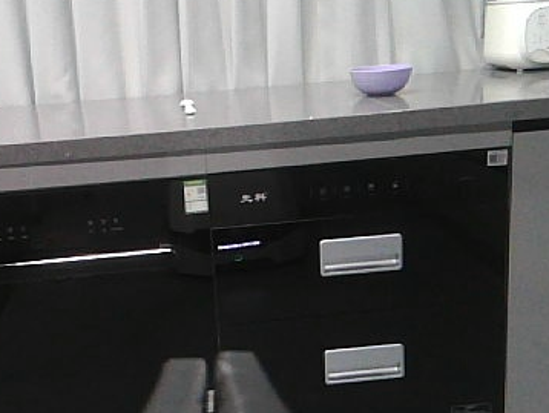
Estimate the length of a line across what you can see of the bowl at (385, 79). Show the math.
Real size ≈ 11.3 cm
Endpoints: (354, 82), (409, 77)
Size in pixels = √((409 − 354)² + (82 − 77)²) = 55 px
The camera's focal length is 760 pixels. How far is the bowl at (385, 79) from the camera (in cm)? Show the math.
Depth = focal length × real size / size in pixels = 760 × 11.3 / 55 = 156.1 cm
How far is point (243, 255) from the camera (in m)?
1.479
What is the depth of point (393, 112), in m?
1.414
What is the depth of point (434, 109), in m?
1.416
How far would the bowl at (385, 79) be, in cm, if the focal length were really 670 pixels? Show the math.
Depth = focal length × real size / size in pixels = 670 × 11.3 / 55 = 137.7 cm
